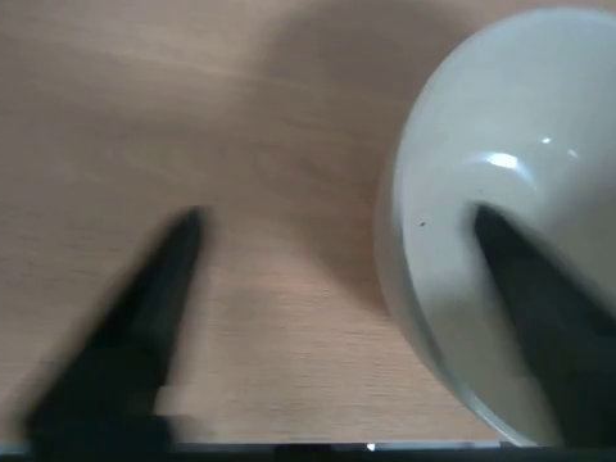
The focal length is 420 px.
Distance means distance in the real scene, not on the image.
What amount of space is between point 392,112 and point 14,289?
167mm

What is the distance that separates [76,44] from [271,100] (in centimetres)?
7.8

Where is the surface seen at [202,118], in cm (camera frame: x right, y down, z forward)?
(-4.3, -4.6, 17.2)

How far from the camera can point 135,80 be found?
168 millimetres

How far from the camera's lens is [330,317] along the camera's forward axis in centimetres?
17.4

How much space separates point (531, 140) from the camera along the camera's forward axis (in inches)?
6.80

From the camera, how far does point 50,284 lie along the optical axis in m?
0.156

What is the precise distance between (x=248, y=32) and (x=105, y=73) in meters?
0.060

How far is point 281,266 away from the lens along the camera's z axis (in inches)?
6.81

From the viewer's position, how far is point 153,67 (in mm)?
169

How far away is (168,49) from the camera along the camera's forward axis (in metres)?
0.171

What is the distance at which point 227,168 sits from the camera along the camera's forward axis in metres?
0.172

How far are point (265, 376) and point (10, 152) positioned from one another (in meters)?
0.129

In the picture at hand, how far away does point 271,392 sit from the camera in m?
0.167

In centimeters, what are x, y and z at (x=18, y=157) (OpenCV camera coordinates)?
(-10.9, -2.8, 15.7)

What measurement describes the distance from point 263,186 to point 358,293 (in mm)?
60

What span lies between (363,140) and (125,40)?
0.105 meters

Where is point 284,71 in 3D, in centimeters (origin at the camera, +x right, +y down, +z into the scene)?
(-1.0, -6.8, 18.0)
